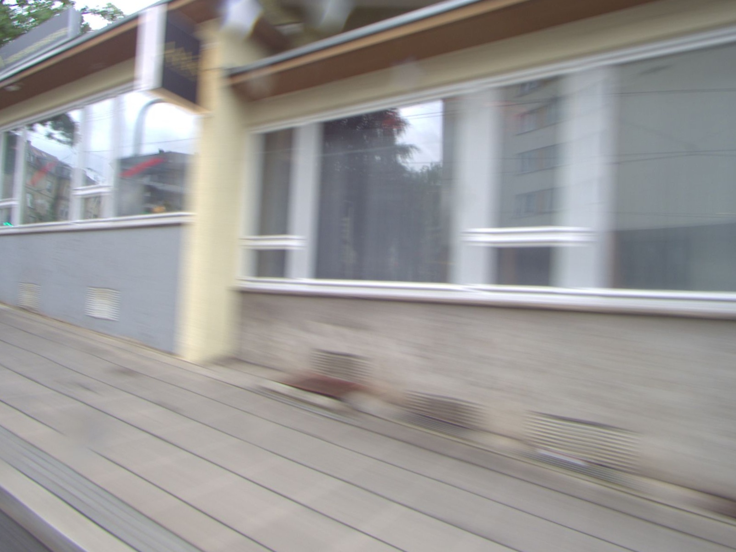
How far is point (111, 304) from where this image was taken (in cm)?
718

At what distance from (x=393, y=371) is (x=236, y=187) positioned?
3.45 m

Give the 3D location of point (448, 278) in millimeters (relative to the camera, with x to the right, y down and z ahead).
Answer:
(961, 34, 5504)

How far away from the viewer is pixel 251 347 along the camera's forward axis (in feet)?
20.9

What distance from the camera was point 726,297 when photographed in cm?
407

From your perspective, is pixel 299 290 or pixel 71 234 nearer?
pixel 299 290

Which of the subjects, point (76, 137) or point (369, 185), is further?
point (76, 137)

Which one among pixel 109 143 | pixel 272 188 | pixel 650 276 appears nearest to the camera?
pixel 650 276

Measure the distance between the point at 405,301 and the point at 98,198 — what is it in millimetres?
5967

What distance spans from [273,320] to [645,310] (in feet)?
14.1

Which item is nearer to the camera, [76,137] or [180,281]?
[180,281]

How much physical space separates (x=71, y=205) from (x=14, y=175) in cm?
293

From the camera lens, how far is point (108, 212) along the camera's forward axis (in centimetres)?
763

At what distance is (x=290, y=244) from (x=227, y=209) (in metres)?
1.11

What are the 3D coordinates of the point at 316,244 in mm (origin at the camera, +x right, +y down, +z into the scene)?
(-741, -440, 6471)

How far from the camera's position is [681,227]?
174 inches

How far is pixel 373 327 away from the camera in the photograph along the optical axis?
5.42 meters

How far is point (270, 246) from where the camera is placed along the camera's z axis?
6.48m

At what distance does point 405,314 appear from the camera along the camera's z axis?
521cm

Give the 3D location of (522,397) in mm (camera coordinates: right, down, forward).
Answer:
(1520, 1156, 4515)

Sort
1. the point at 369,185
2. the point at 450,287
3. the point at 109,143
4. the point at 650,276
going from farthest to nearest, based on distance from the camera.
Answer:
the point at 109,143 > the point at 369,185 > the point at 450,287 > the point at 650,276

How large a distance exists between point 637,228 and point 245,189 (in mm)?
4998

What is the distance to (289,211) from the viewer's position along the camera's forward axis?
682cm
